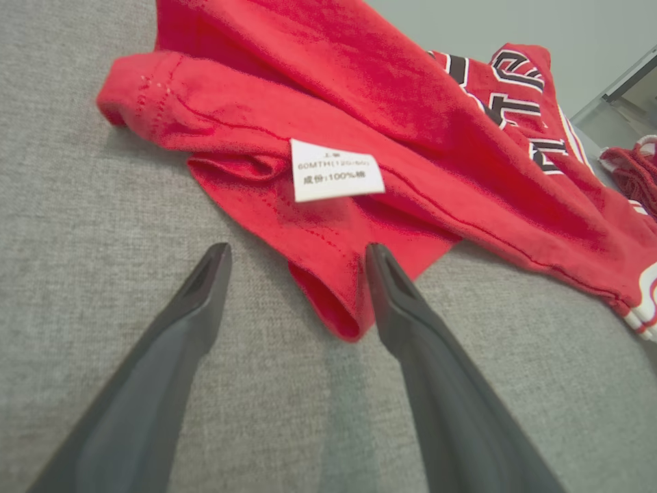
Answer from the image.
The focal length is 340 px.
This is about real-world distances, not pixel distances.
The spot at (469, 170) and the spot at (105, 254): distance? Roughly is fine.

17 centimeters

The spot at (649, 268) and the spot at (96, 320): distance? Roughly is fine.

30 centimeters

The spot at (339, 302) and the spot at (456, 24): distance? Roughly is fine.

78 centimeters

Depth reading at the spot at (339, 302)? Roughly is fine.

11 centimeters

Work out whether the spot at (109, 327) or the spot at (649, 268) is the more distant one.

the spot at (649, 268)

